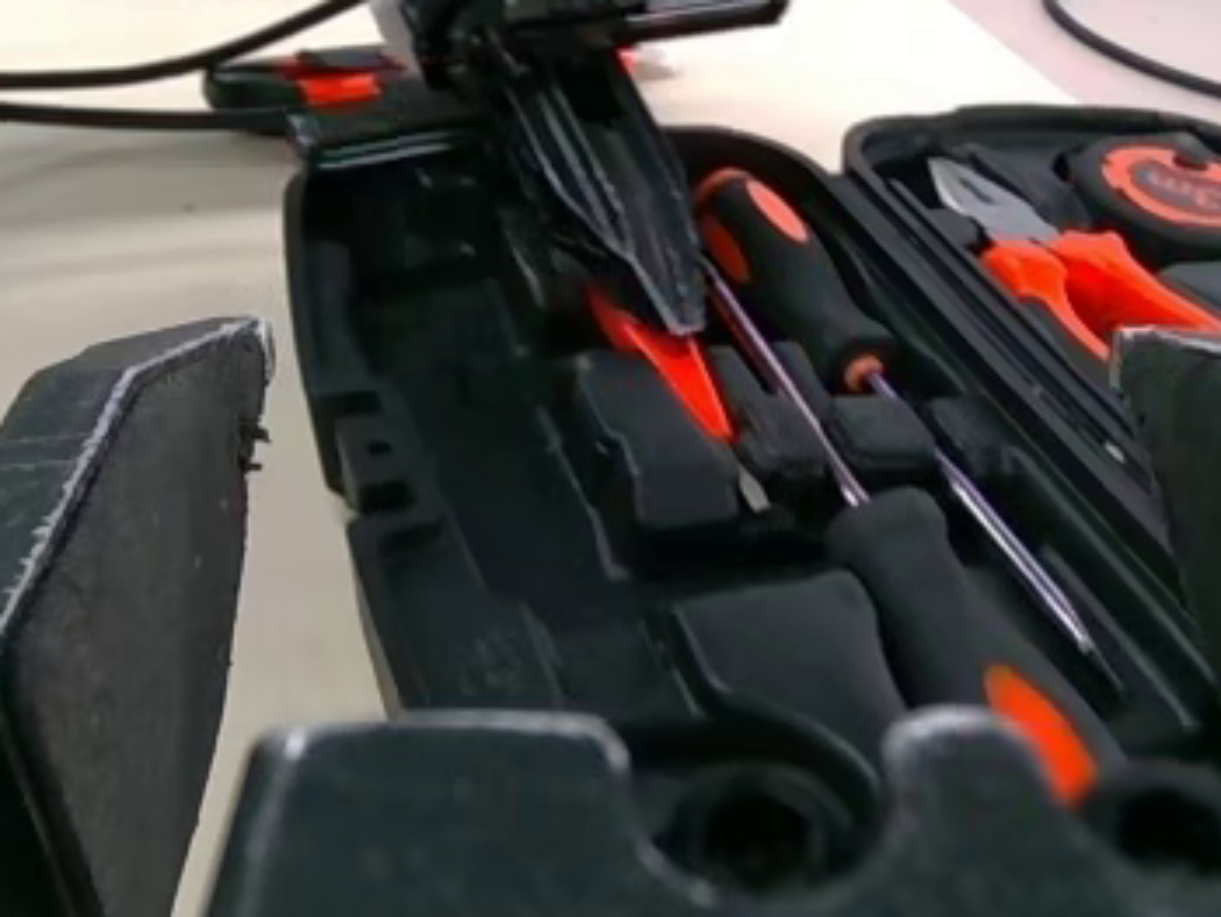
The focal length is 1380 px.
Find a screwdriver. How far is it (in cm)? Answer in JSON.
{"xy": [957, 653], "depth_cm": 22.9}
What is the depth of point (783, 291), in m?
0.319
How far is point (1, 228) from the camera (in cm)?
34.3
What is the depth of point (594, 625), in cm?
23.8
